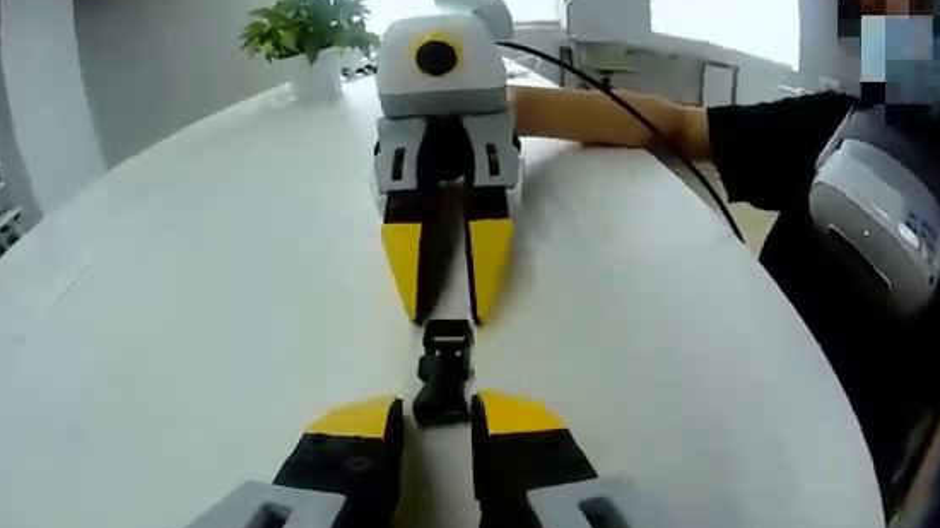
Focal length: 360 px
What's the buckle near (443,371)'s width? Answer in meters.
0.020
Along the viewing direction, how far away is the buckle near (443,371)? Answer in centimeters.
13.1
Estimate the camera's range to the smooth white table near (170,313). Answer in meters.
0.188
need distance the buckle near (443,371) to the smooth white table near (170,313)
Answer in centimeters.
18.2
